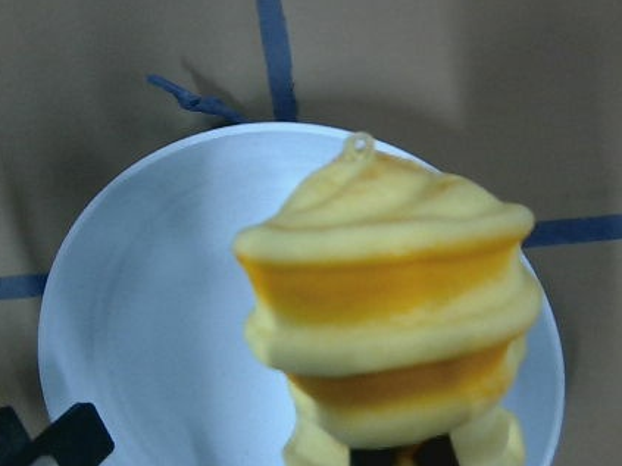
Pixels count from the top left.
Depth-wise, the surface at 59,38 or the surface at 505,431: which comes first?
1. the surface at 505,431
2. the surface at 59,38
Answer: 1.
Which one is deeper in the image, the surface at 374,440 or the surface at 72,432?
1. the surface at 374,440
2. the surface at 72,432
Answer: 2.
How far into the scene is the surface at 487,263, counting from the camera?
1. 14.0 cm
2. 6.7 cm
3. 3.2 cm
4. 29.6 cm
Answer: 1.
